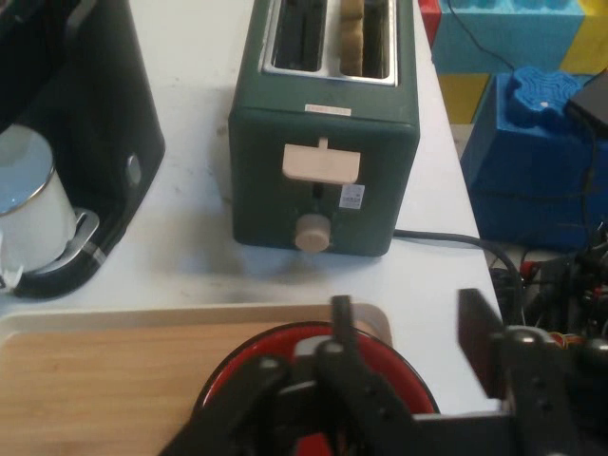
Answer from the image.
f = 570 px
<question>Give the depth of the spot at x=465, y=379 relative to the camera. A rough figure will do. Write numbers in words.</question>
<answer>four hundred thirty-nine millimetres</answer>
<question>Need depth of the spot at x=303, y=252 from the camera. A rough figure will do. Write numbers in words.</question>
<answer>four hundred ninety-seven millimetres</answer>
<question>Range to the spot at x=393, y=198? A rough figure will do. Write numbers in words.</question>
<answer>four hundred twenty-two millimetres</answer>
